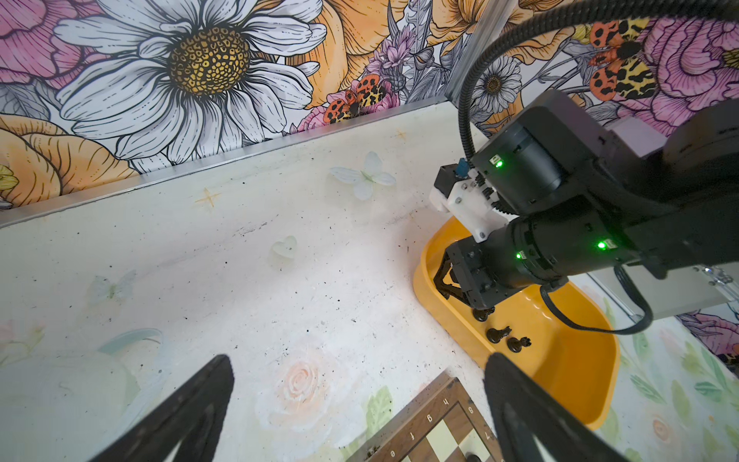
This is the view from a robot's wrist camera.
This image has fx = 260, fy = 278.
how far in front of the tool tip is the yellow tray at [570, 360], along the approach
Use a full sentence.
The gripper's remaining advance to be level with the yellow tray at [570, 360] is 16.9 centimetres.
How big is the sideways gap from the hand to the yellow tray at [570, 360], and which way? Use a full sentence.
Lining my fingers up with the yellow tray at [570, 360] takes a sideways move of 28.5 centimetres right.
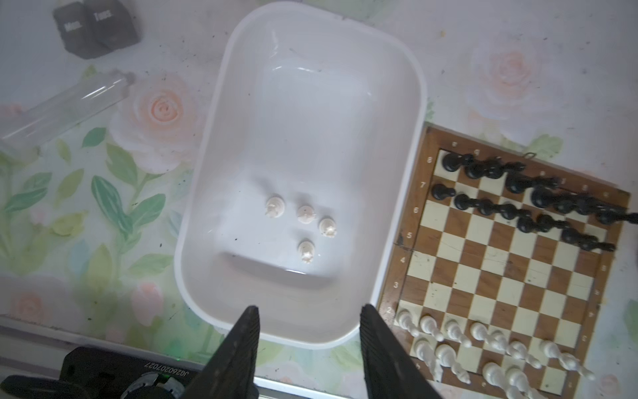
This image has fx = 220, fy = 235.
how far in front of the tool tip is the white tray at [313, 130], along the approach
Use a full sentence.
The gripper's remaining advance to be level with the white tray at [313, 130] is 17.9 centimetres.
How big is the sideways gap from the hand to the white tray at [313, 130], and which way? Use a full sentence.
Lining my fingers up with the white tray at [313, 130] takes a sideways move of 0.5 centimetres right.
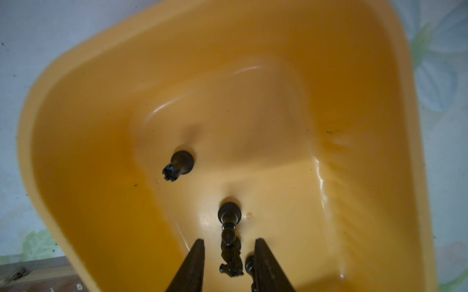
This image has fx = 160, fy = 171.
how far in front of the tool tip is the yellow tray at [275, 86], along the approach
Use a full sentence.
The gripper's remaining advance to be level with the yellow tray at [275, 86] is 6.6 centimetres.
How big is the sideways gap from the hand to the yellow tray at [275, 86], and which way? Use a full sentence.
Lining my fingers up with the yellow tray at [275, 86] takes a sideways move of 3.5 centimetres right.
